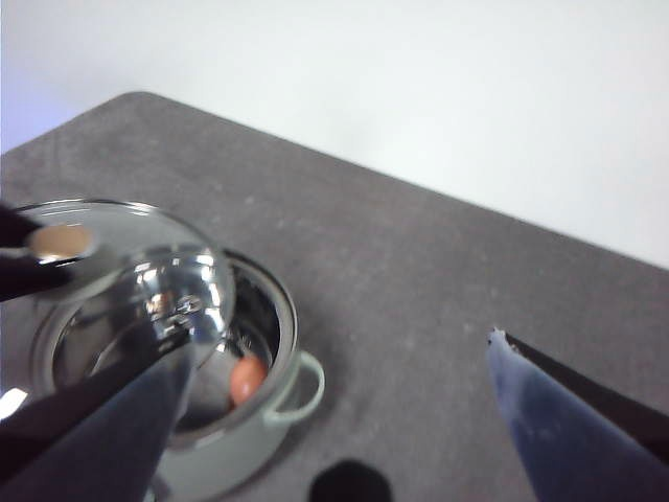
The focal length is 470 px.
How much should the hand move in the plane at right angles to the fingers to point right at the egg (centimetres)?
Answer:
9.2 left, 21.3 down
How far forward is the egg, measured from the fingertips along where the gripper points (centimetres)?
Answer:
26.9
